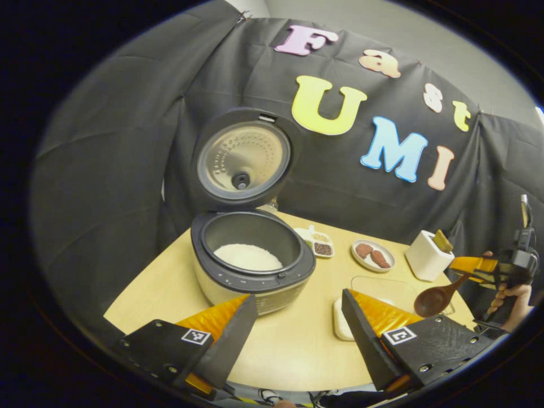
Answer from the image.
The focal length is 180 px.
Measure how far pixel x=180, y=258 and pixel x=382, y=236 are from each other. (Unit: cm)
roughly 103.9 cm
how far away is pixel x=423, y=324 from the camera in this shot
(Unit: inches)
roughly 1.9 in
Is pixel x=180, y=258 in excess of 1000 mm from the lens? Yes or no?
no
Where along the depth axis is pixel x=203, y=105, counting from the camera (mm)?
roughly 696 mm
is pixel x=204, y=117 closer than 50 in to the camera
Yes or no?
yes
